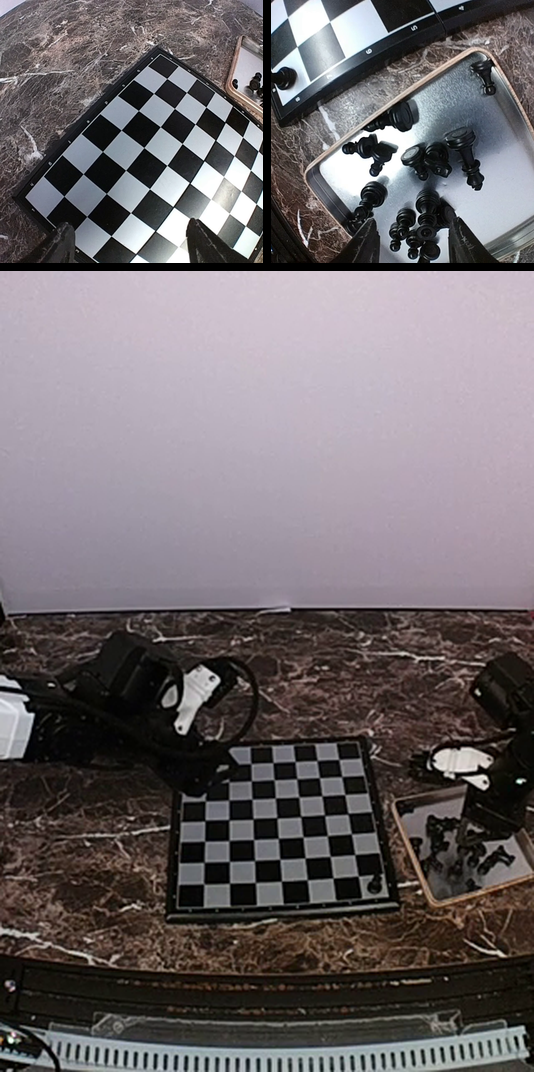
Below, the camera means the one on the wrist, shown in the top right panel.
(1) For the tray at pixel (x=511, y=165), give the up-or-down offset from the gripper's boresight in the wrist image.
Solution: 8mm up
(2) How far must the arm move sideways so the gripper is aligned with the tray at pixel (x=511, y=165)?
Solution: 76mm right
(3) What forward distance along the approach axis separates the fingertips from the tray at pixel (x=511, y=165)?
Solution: approximately 45mm
